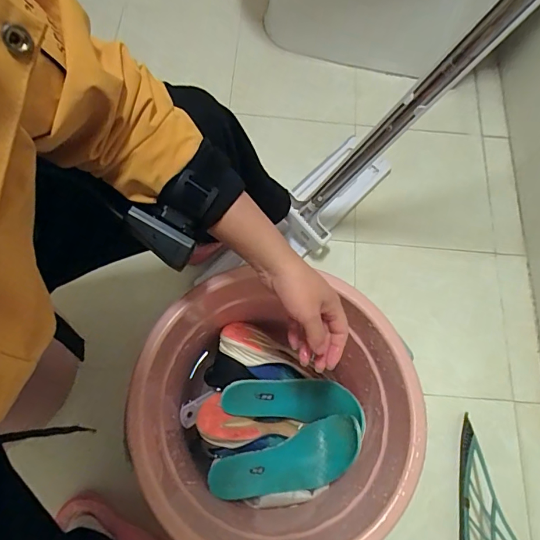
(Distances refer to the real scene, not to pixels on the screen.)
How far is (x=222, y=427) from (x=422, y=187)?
2.186 ft

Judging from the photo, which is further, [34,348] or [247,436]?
[247,436]

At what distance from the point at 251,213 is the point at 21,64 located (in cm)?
23.7

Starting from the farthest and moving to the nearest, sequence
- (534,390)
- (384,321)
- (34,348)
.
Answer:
(534,390)
(384,321)
(34,348)

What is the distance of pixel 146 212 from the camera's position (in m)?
0.385

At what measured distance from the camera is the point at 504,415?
75.9cm

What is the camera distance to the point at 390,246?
2.891 ft

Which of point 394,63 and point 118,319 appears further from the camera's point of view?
point 394,63

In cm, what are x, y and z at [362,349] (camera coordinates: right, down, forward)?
(12.4, 10.7, 56.5)

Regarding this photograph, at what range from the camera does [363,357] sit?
0.577 m

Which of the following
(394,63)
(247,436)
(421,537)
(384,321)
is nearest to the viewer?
(384,321)

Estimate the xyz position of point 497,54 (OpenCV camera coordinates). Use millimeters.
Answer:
(555, -524, 1021)

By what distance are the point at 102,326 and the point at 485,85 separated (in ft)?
3.392

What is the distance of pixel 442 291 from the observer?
2.755 ft

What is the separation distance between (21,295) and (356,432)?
0.478 metres

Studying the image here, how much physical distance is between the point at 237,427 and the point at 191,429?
85 mm

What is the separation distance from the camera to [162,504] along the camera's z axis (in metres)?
0.426

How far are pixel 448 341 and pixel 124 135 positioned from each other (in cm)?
70.0

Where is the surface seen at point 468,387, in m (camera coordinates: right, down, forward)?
(0.369, 0.219, 0.777)

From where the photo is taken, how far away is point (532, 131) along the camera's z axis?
94.9cm

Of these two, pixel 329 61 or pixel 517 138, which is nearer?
pixel 517 138

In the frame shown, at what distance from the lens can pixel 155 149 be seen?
356 millimetres

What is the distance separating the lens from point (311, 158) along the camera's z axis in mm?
964
